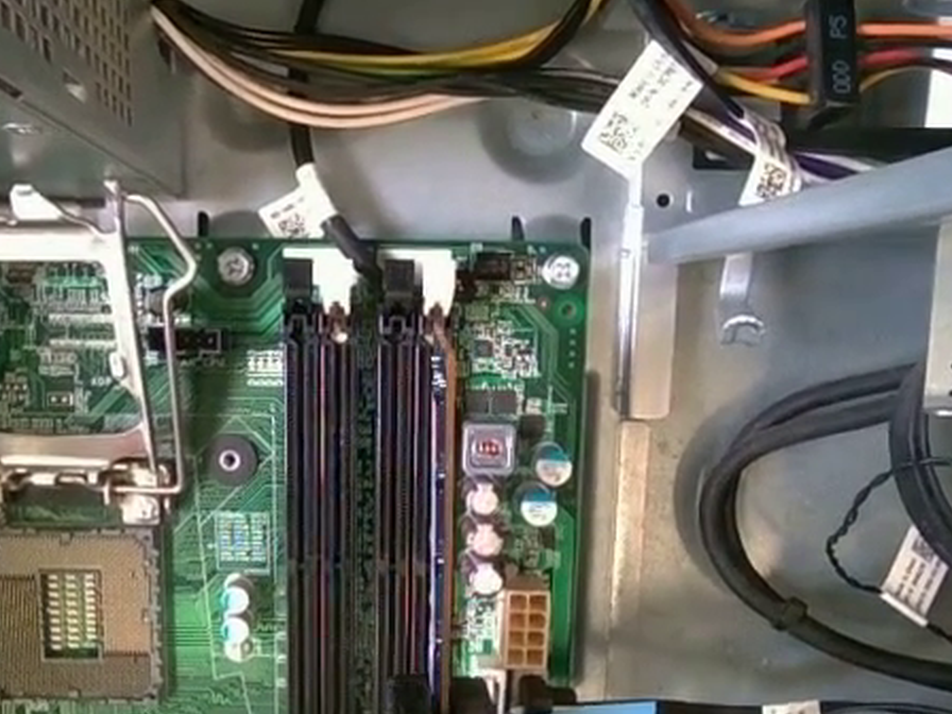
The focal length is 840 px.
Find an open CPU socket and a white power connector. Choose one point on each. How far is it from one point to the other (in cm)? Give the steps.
Open CPU socket: at (77, 613), depth ≈ 19.6 cm
White power connector: at (523, 617), depth ≈ 18.8 cm
Offset across the image ≈ 10.3 cm
Depth offset = 19.6 - 18.8 = 0.8 cm
Total distance = √(offset across the image² + depth offset²) = √(10.3² + 0.8²) = 10.3 cm
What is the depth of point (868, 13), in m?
0.168
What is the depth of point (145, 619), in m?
0.195
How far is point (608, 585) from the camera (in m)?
0.211
